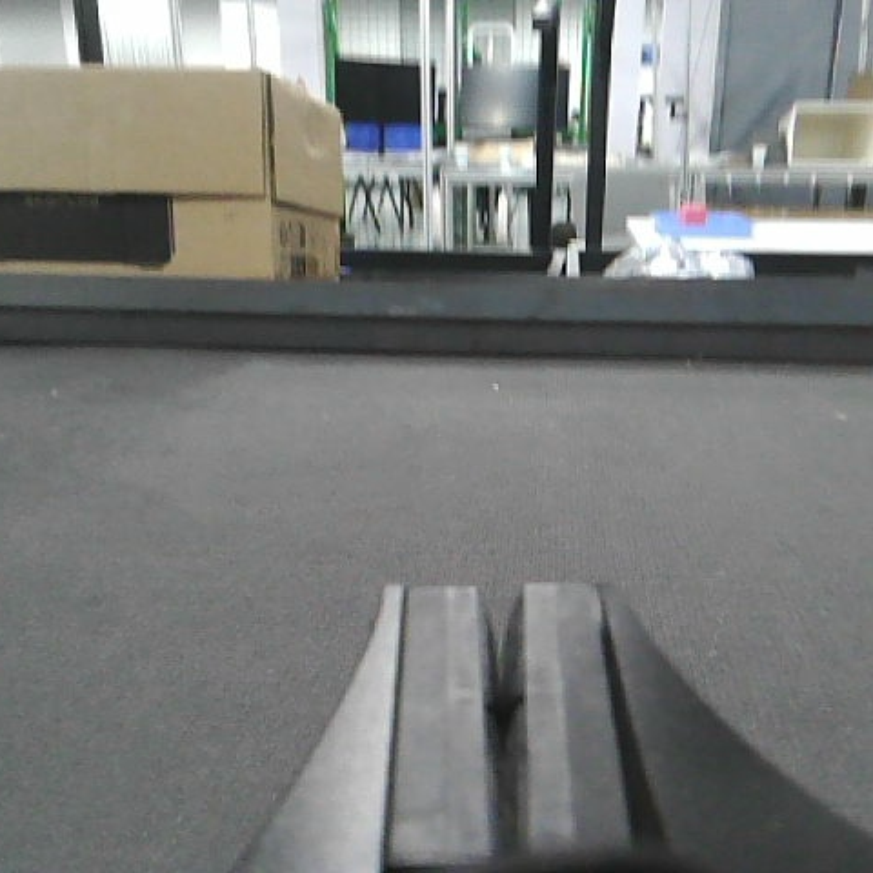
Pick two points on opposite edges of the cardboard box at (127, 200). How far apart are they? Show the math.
Real size: about 20.6 cm
Edges: (126, 273), (131, 69)
Size in pixels = sqrt((131 - 126)^2 + (273 - 69)^2) = 204 px
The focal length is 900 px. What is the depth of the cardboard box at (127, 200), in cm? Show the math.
Distance = focal length * real size / size in pixels = 900 * 20.6 / 204 = 90.9 cm
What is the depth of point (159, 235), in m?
0.957
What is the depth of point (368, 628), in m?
0.444
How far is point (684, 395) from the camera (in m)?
0.805
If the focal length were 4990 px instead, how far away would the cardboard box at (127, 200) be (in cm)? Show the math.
Distance = focal length * real size / size in pixels = 4990 * 20.6 / 204 = 503.9 cm
